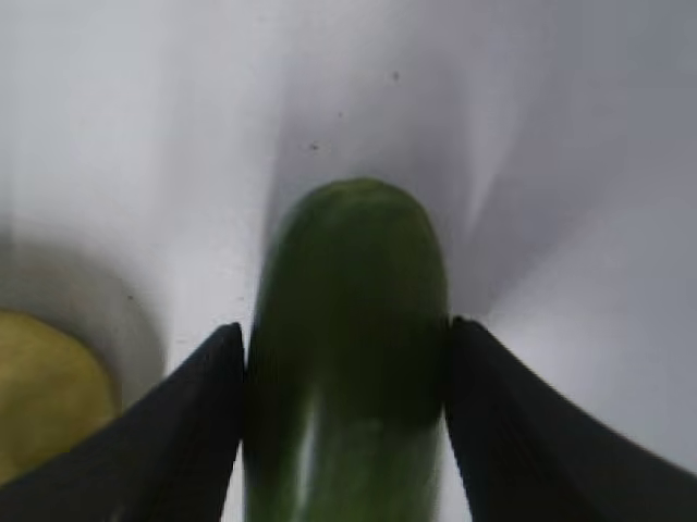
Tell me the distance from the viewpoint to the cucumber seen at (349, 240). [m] I'd say 0.11m.
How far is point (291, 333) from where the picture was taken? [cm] The depth is 11cm.
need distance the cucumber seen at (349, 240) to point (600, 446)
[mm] 56mm
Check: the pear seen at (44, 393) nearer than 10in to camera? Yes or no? Yes.
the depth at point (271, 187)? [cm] Somewhere near 14cm.
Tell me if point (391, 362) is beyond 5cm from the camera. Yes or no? Yes.
